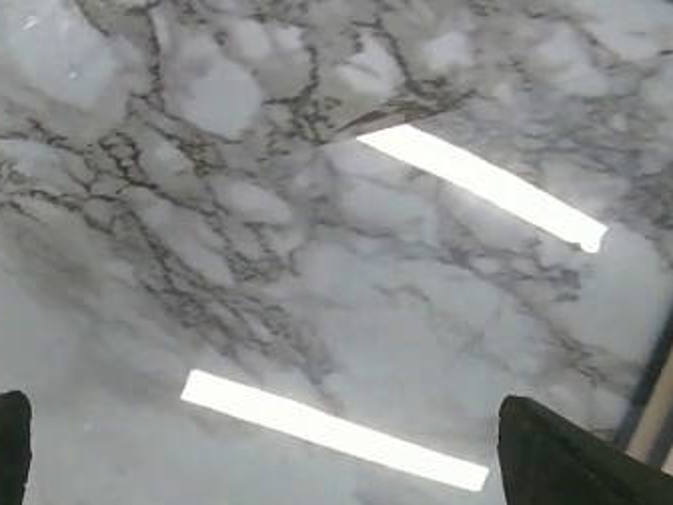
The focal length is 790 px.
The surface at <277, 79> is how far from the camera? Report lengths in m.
0.229 meters
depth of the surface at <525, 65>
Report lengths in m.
0.248 meters
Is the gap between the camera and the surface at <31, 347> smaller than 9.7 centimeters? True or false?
False
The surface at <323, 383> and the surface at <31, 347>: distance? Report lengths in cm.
9.2 centimeters
